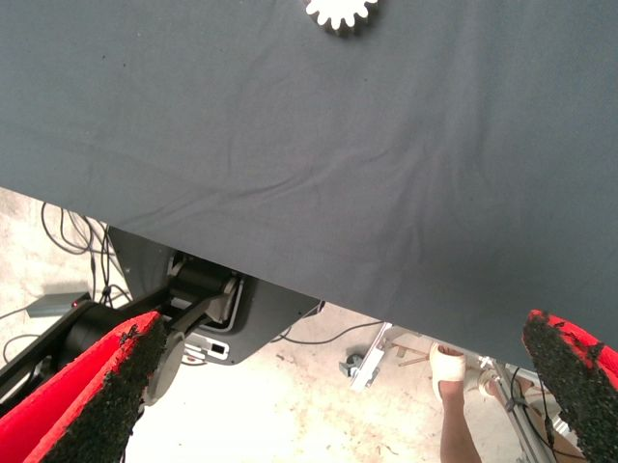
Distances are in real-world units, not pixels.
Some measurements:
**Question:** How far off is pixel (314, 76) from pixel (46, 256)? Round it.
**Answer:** ~147 cm

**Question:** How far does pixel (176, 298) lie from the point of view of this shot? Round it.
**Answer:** Looks like 90 cm.

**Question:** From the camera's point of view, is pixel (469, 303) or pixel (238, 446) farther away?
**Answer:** Pixel (238, 446), it's more distant.

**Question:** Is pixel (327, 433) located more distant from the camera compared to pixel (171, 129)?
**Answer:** Yes.

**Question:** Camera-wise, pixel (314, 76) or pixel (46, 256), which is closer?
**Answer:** Pixel (314, 76), it seems.

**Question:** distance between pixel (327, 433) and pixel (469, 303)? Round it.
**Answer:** Roughly 137 cm.

